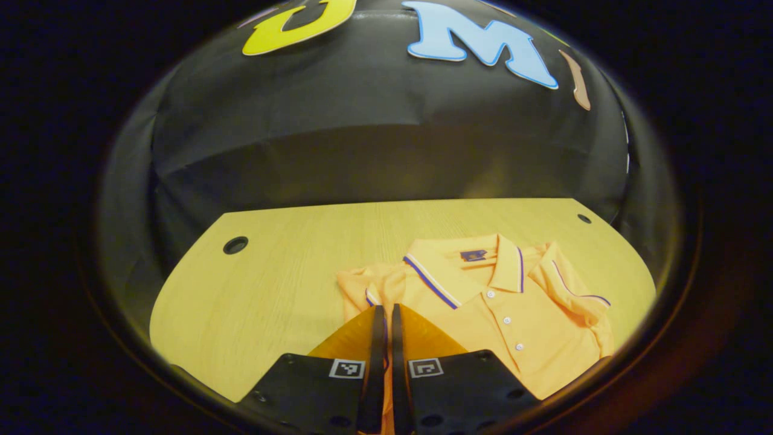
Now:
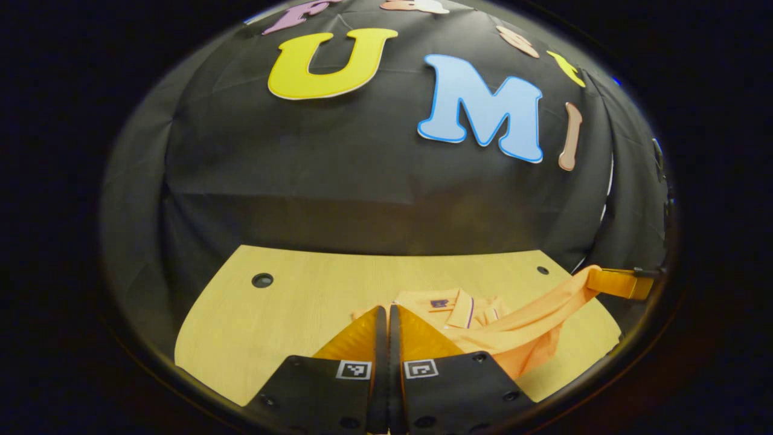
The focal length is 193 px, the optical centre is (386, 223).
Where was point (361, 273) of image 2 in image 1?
[360, 223]
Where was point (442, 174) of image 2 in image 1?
[449, 93]
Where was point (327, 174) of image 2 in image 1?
[306, 108]
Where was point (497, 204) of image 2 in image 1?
[521, 133]
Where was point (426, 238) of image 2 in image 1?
[443, 175]
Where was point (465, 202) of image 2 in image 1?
[484, 128]
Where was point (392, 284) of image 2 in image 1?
[402, 234]
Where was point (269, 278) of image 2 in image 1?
[244, 241]
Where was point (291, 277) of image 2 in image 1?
[270, 237]
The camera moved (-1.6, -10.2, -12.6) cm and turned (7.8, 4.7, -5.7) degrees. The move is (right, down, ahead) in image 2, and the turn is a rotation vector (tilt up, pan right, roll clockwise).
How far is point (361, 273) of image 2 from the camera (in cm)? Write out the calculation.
Match in image 1: (360, 223)
Lens distortion: too large to triangulate
Depth by eye ≈ 47.5 cm
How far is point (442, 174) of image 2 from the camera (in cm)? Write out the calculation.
Match in image 1: (449, 93)
Lens distortion: too large to triangulate
Depth by eye ≈ 47.1 cm
